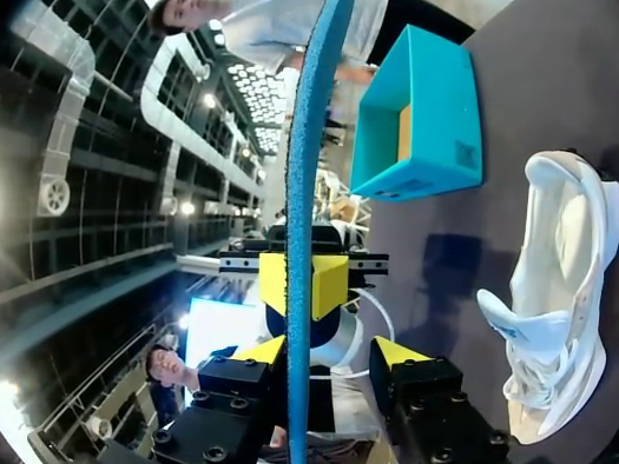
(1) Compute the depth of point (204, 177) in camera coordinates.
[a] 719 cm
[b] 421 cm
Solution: a
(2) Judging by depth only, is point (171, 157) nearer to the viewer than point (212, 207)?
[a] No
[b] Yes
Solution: b
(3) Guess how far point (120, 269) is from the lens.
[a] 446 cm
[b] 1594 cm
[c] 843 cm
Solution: a
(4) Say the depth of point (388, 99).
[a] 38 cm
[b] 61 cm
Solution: b
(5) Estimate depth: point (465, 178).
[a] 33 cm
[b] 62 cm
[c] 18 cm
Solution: a
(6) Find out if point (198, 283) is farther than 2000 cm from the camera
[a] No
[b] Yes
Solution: a
